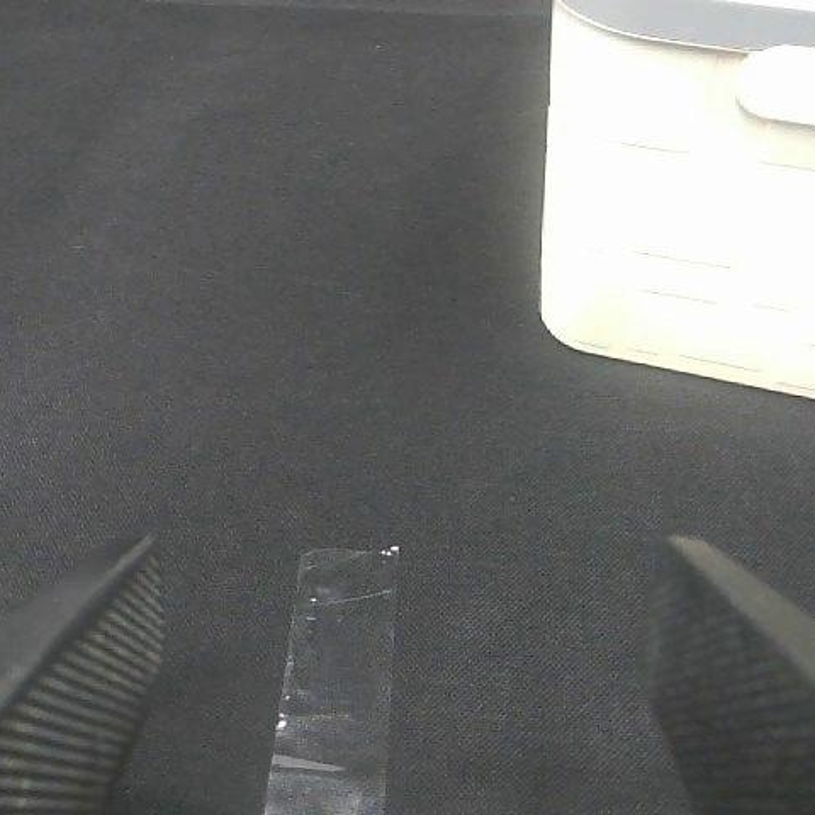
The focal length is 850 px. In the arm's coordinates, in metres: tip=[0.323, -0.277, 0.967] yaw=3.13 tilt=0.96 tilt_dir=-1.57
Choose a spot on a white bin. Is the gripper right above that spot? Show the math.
White bin: at (744, 219)
Where the gripper would land: below the image
Offset right in the image: about 0.145 m
Offset up in the image: about 0.215 m
Image right, in the arm's axes = (cos(yaw), sin(yaw)) = (cos(3.13), sin(3.13)) = (-1.000, 0.012)
Image up, in the arm's axes = (-sin(yaw), cos(yaw)) = (-0.012, -1.000)
Move = offset right * image right + offset up * image up = 0.145 * (-1.000, 0.012) + 0.215 * (-0.012, -1.000) = (-0.148, -0.213) m
New position = tip + move = (0.323, -0.277) + (-0.148, -0.213) = (0.175, -0.490) m
Distance to move = sqrt((-0.148)^2 + (-0.213)^2) = 0.259 m
Lined up (within 0.02 m)? 0.259 >= 0.02, so no
